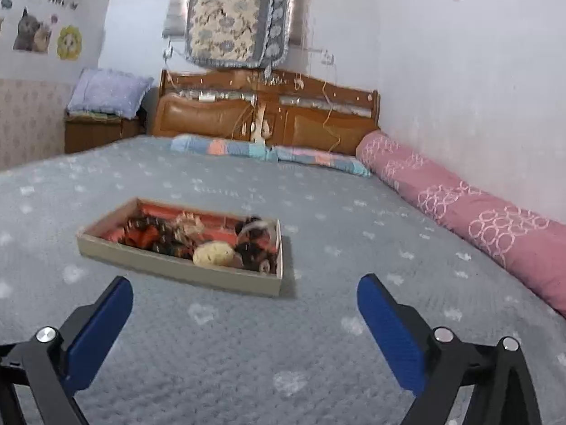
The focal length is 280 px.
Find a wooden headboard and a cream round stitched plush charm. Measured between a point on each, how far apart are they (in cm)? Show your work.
Wooden headboard: pixel (291, 109), depth ~ 206.7 cm
Cream round stitched plush charm: pixel (213, 252), depth ~ 41.2 cm
Gap in the image plane ~ 85.0 cm
Depth gap = 206.7 - 41.2 = 165.5 cm
Straight-line distance = sqrt(gap in the image plane**2 + depth gap**2) = sqrt(85.0**2 + 165.5**2) = 186.1 cm
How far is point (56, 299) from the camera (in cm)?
28.2
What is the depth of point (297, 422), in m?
0.18
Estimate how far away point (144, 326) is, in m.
0.28
